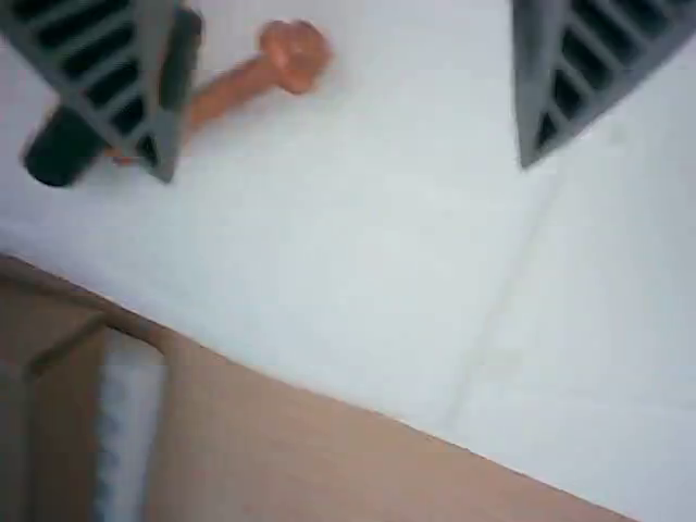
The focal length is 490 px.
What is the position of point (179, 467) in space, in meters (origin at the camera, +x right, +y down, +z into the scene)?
(-0.071, 0.096, 0.226)

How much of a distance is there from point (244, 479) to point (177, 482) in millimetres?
29

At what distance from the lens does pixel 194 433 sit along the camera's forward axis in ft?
0.761

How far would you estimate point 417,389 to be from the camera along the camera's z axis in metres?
0.254

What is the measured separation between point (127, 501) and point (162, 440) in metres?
0.027

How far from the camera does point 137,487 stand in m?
0.218

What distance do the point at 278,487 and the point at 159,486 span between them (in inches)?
2.12

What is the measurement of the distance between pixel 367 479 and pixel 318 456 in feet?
0.090

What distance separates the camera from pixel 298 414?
24.8 centimetres

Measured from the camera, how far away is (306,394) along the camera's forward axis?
0.829ft

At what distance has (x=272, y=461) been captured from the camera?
0.237m

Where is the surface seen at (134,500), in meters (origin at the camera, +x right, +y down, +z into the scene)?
(-0.088, 0.107, 0.216)

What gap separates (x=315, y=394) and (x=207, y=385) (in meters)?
0.055

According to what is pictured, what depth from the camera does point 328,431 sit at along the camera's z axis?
249 millimetres

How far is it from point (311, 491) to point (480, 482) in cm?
9.1

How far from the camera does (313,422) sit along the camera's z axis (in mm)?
249

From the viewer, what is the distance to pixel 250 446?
9.32 inches

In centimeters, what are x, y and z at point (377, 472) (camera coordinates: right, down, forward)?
(2.1, 10.9, 24.9)
